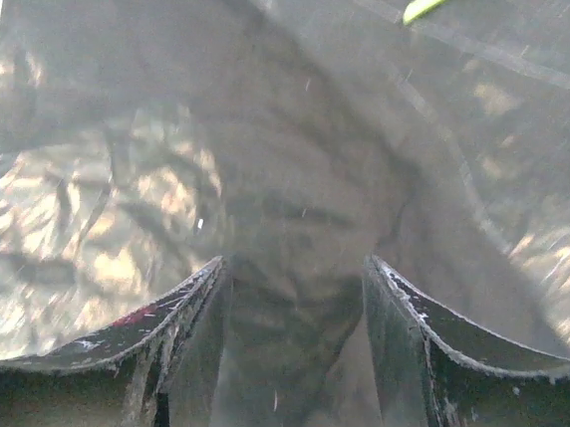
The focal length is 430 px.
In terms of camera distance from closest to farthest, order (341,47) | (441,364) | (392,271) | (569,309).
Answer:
(441,364), (392,271), (569,309), (341,47)

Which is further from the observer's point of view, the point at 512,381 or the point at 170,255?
the point at 170,255

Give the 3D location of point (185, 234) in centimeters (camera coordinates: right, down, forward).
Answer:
(-4.5, 1.0, 20.1)

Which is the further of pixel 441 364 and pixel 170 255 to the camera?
pixel 170 255

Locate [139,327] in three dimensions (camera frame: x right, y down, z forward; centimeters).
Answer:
(-2.9, 2.3, 8.7)

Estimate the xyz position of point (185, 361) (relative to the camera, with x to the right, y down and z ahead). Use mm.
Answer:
(-21, 32, 94)

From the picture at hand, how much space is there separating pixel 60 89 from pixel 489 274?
224 millimetres

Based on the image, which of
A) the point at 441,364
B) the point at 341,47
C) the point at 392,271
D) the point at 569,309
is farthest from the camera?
the point at 341,47

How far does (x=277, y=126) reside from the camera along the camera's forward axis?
0.202 meters

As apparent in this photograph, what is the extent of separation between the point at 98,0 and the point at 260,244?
6.09 inches

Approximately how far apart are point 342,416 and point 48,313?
0.145 meters

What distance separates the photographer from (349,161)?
0.646ft

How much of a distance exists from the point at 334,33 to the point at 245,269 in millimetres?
117

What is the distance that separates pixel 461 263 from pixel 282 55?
12.8 cm

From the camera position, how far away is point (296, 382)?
19.0cm

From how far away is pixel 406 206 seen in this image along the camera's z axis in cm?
19.0

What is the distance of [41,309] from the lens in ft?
0.690

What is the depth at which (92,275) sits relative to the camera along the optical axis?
208 millimetres

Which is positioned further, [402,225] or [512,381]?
[402,225]

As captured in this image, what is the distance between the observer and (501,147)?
0.591 feet

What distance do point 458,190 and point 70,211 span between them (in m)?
0.182

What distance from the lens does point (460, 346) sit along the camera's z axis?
0.074 m

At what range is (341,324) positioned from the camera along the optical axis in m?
0.190
